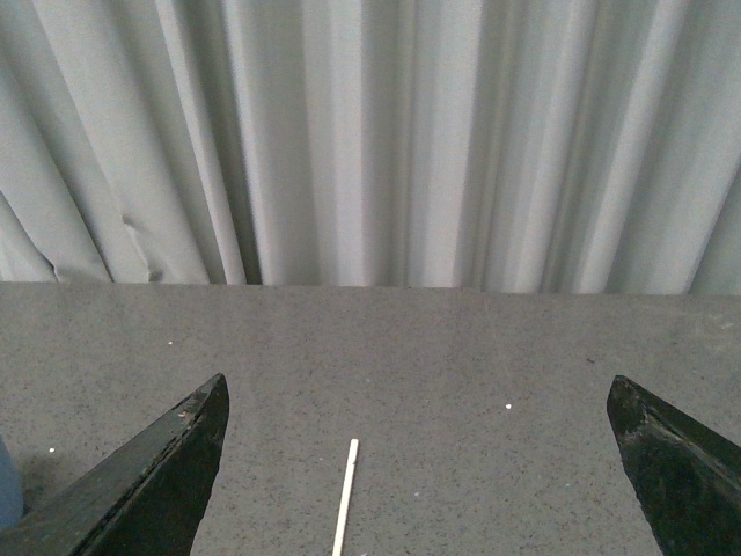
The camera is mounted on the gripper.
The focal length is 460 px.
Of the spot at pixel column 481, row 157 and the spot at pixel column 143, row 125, the spot at pixel column 143, row 125 is higher.
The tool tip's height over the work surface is 29 centimetres.
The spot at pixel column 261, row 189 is 15 centimetres above the work surface.
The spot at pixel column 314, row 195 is 12 centimetres above the work surface.
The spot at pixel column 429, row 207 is 12 centimetres above the work surface.
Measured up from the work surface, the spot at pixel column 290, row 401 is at 0 centimetres.
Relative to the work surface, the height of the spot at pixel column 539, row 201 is 13 centimetres.
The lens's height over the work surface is 36 centimetres.
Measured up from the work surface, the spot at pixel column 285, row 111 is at 24 centimetres.
